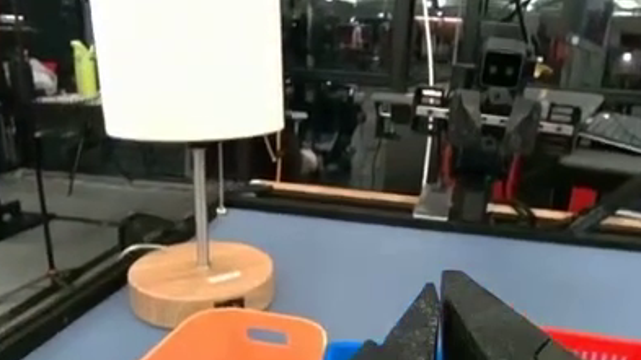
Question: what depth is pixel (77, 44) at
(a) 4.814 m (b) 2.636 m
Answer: b

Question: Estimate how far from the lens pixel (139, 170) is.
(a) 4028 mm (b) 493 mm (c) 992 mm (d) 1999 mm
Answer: a

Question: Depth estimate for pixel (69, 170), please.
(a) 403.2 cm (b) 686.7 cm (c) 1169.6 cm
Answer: a

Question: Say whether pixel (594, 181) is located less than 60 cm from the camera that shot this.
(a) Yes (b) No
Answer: b

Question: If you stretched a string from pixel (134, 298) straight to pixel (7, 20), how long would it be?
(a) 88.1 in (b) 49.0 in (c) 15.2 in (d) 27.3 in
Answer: a

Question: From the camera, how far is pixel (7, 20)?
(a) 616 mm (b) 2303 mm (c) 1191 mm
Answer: b

